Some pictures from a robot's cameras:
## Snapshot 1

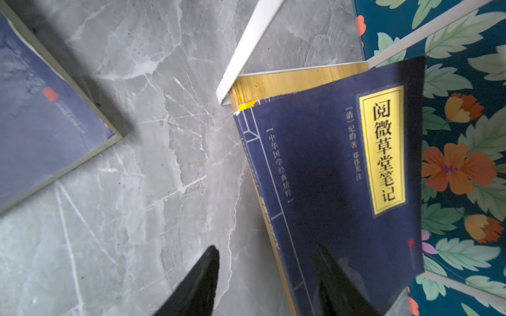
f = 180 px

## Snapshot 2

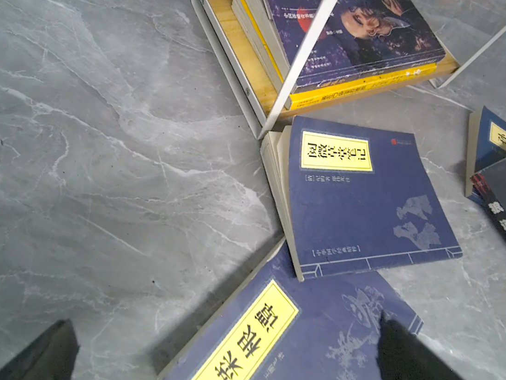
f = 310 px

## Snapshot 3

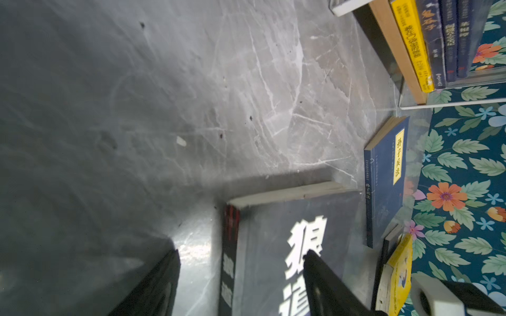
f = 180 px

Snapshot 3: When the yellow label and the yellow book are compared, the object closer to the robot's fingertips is the yellow book.
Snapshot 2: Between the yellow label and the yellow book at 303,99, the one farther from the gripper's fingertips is the yellow book.
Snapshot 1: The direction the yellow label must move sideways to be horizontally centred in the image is left.
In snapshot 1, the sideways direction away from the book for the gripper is left.
